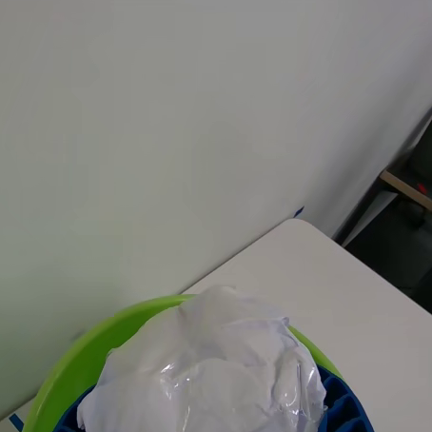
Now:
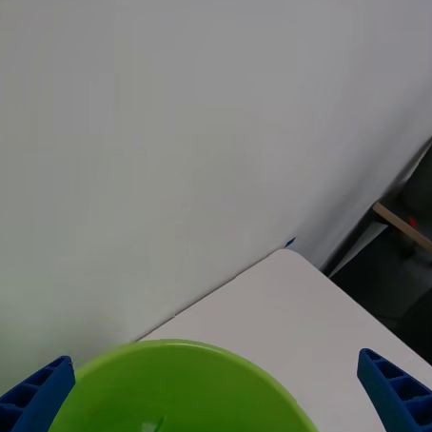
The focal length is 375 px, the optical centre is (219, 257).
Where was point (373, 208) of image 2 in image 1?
[381, 177]
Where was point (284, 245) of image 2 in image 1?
[294, 215]
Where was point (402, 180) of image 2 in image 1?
[410, 146]
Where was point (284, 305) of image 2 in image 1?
[295, 274]
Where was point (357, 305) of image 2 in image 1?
[369, 271]
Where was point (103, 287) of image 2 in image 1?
[114, 257]
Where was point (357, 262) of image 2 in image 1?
[366, 235]
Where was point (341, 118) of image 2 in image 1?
[345, 76]
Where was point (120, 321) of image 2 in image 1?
[133, 293]
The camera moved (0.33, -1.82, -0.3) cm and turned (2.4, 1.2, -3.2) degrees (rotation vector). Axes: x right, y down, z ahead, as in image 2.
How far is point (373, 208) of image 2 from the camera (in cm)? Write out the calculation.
Match in image 1: (381, 177)
Lens distortion: small
Corrected for the turn = (381, 177) rotated by (-2.4, -1.2, 3.2) degrees = (374, 203)
Parallax in y = 203 − 208 = -5 px, too small to triangulate
Depth ≈ 120.0 cm
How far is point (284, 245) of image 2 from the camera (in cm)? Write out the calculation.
Match in image 1: (294, 215)
Lens distortion: small
Corrected for the turn = (294, 215) rotated by (-2.4, -1.2, 3.2) degrees = (287, 235)
Parallax in y = 235 − 245 = -10 px
Pixels from centre = 235 − 257 = -22 px
Depth = (focal length × move down − pixels from centre × move ahead) / parallax = (375 × (-1.82) − (-22) × (-0.3)) / (-10) = (-682.5 − 6.6) / (-10) = -689.1 / (-10) = 68.9 cm
